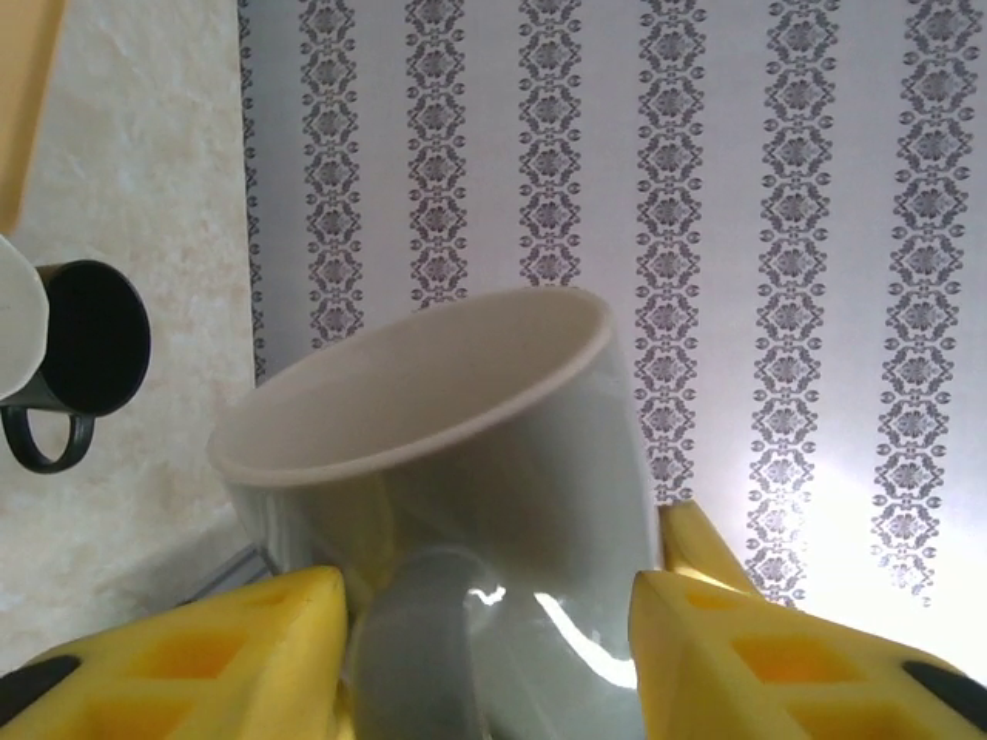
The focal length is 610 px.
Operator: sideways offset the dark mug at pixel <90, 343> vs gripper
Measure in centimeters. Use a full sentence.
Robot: In the left-right direction, the dark mug at pixel <90, 343> is displaced from the claw by 25.0cm left.
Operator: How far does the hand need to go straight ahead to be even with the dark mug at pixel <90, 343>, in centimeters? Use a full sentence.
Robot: Ignoring sideways offset, the dark mug at pixel <90, 343> is ahead of the fingertips along the gripper's axis by 27.7cm.
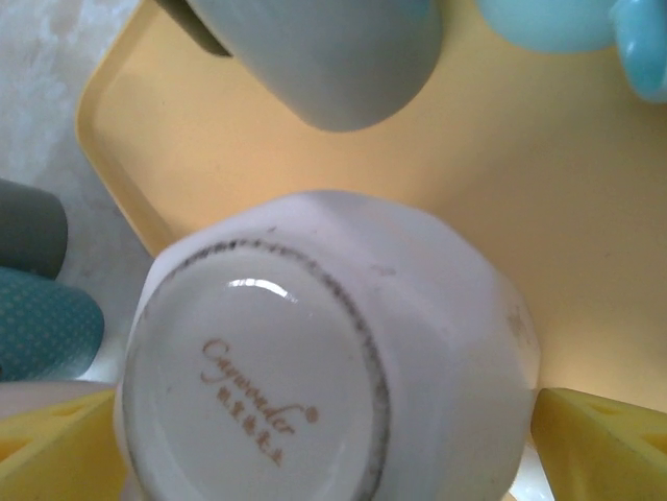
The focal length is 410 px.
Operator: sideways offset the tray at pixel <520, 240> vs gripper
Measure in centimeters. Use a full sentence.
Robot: In the left-right direction, the tray at pixel <520, 240> is displaced from the claw by 6.7cm right.
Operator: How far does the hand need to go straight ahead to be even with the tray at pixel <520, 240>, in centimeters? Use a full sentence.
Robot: Ignoring sideways offset, the tray at pixel <520, 240> is ahead of the fingertips along the gripper's axis by 6.7cm.
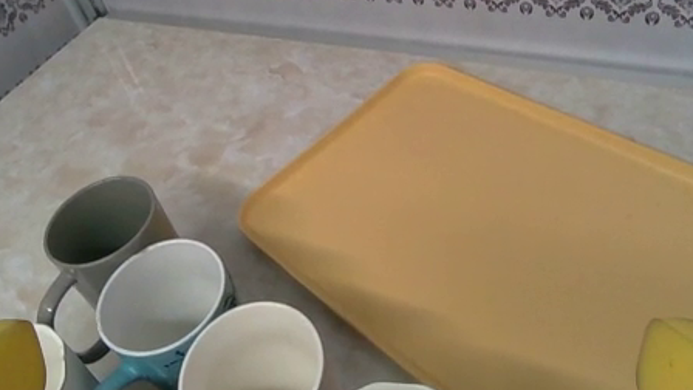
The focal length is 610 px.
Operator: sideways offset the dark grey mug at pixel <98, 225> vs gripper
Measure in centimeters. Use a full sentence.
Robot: In the left-right direction, the dark grey mug at pixel <98, 225> is displaced from the claw by 18.0cm left.
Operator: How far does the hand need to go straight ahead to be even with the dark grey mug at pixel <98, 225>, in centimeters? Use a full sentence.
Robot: Ignoring sideways offset, the dark grey mug at pixel <98, 225> is ahead of the fingertips along the gripper's axis by 30.9cm.
